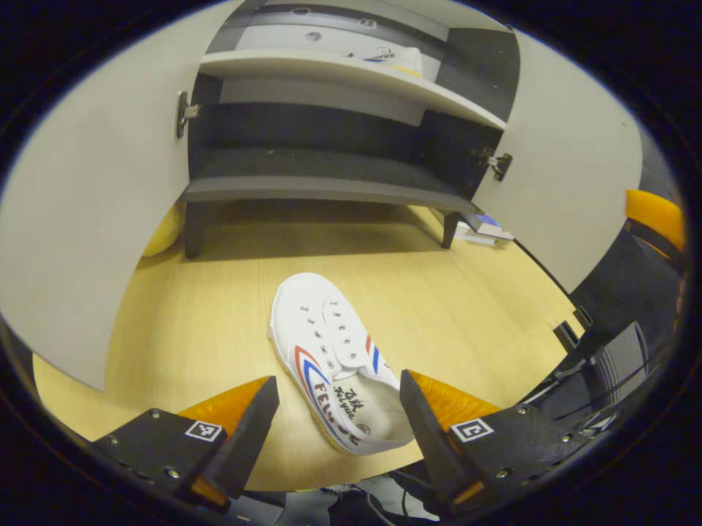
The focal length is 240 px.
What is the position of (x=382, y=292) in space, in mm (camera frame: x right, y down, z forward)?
(44, 47, 325)

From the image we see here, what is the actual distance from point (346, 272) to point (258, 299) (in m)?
0.135

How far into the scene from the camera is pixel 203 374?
0.571ft

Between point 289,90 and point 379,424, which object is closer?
point 379,424

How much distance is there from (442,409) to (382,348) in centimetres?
16.8

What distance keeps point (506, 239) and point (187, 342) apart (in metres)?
0.708

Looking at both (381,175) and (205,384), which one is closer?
(205,384)

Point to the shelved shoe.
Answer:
(398, 58)

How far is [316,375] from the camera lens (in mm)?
174

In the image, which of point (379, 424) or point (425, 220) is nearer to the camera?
point (379, 424)

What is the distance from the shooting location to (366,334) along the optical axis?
22.5 centimetres

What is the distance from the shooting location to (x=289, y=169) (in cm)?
29.0

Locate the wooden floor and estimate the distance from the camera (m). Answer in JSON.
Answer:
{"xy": [222, 321], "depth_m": 0.227}

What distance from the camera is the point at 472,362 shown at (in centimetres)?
25.9

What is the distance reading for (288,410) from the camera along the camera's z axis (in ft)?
0.580

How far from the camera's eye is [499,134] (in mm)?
300

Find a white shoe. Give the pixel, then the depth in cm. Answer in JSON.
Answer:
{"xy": [336, 365], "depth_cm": 20.0}

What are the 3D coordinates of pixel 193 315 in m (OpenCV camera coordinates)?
(-0.182, 0.069, 0.220)

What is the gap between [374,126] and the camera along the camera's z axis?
470 millimetres

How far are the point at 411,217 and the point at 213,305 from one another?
0.476m
